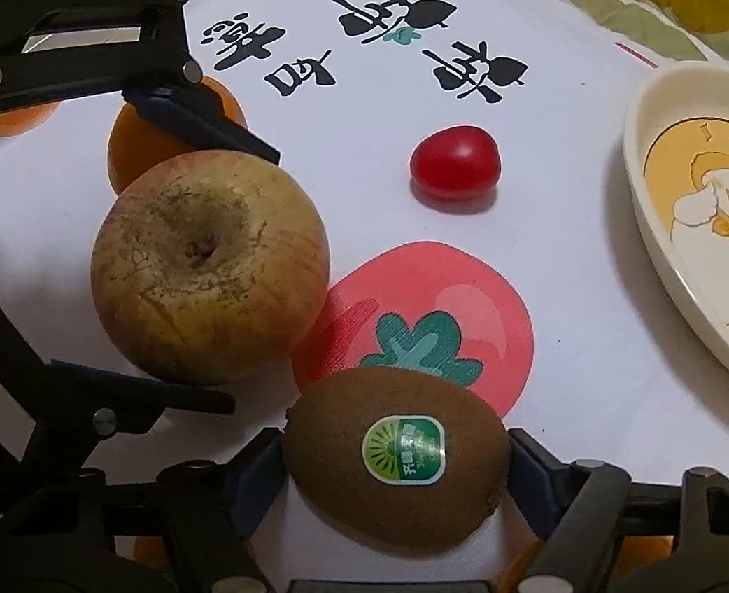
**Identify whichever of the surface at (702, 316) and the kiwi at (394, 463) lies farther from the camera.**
surface at (702, 316)

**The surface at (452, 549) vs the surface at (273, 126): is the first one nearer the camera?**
Yes

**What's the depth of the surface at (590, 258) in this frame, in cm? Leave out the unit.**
19.4

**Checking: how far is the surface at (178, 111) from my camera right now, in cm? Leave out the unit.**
13.6

